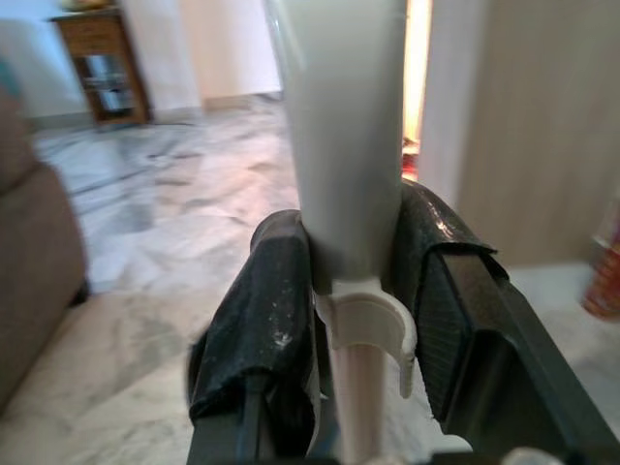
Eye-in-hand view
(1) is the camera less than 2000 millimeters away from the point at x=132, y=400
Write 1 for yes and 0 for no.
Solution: 1
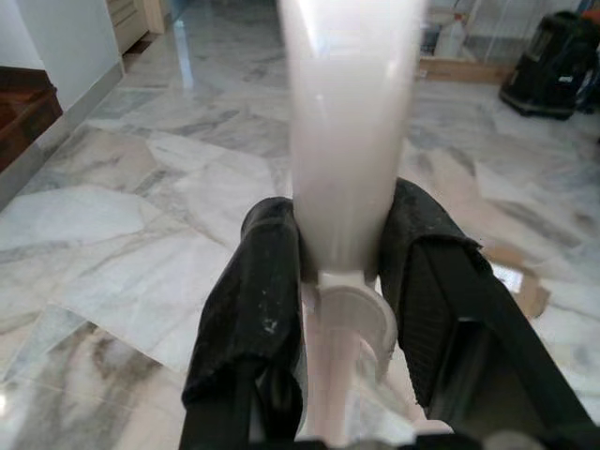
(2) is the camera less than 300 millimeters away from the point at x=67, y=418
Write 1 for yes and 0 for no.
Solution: 0
